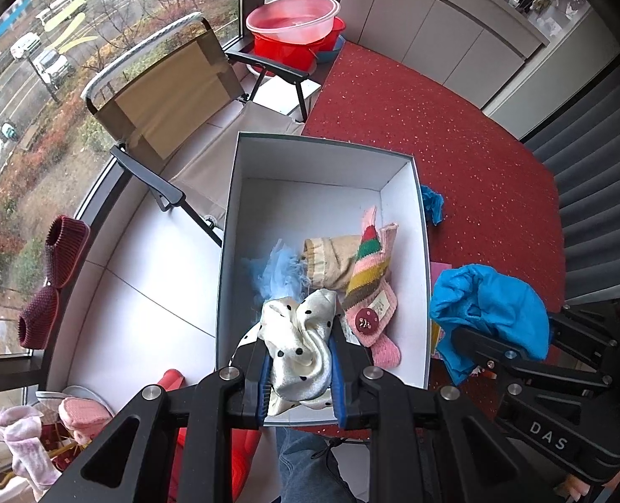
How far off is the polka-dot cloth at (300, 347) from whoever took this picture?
9.1 centimetres.
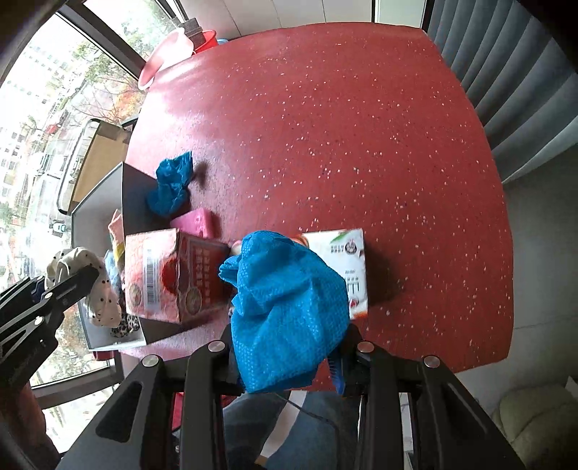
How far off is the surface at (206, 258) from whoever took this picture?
21.2 centimetres.
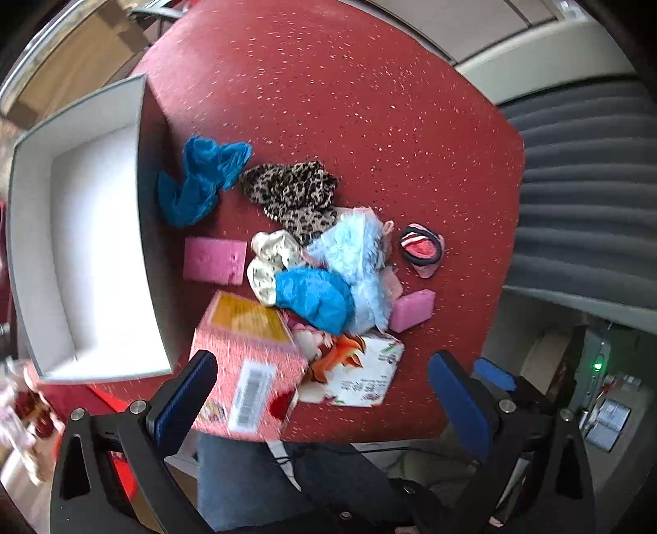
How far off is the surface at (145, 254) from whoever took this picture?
16.6 centimetres.
